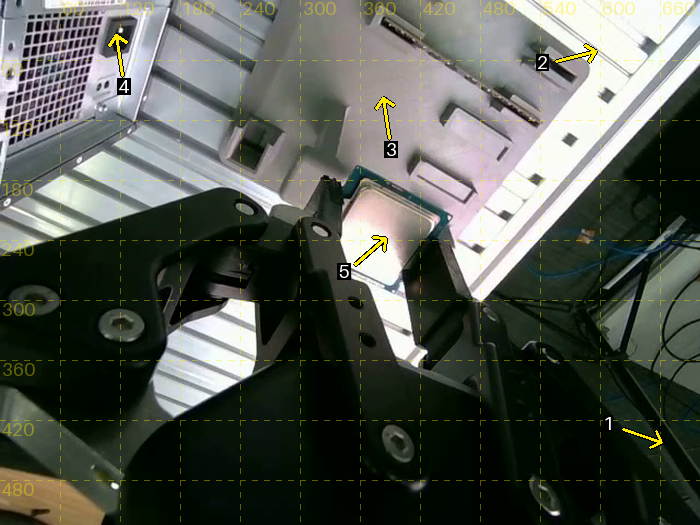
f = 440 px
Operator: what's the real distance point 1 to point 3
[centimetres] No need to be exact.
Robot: 113 centimeters
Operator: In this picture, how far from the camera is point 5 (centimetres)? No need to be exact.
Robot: 15 centimeters
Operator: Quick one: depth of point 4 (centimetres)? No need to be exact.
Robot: 28 centimeters
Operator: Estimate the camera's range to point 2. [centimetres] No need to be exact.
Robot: 31 centimeters
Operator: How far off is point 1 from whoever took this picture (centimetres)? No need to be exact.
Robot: 101 centimeters
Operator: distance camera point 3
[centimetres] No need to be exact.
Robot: 33 centimeters
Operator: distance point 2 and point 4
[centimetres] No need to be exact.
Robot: 34 centimeters
